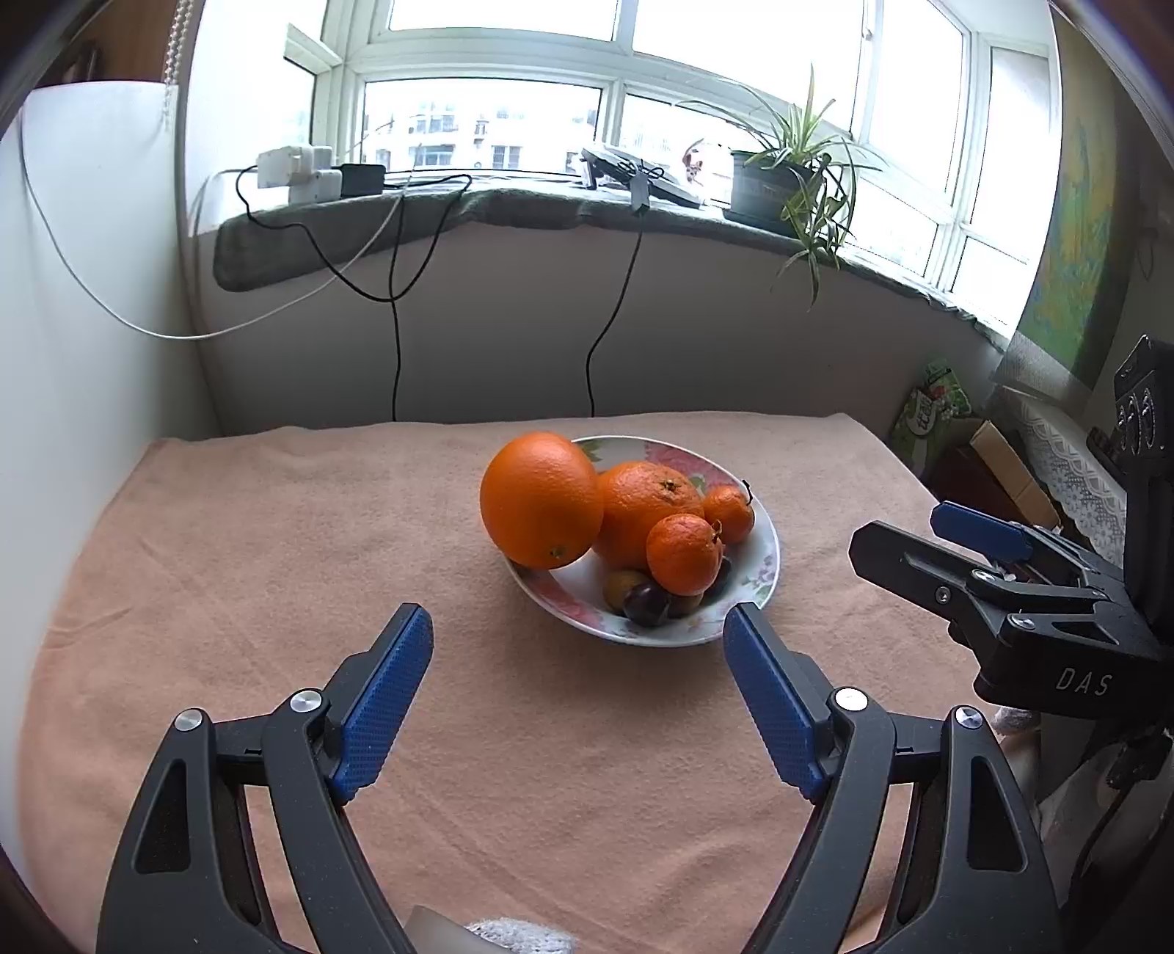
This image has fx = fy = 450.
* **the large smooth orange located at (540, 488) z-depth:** 21.4 centimeters.
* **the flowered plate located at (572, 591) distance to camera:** 25.1 centimeters.
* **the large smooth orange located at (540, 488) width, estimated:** 6.0 centimeters.
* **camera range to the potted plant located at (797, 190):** 42.8 centimeters.
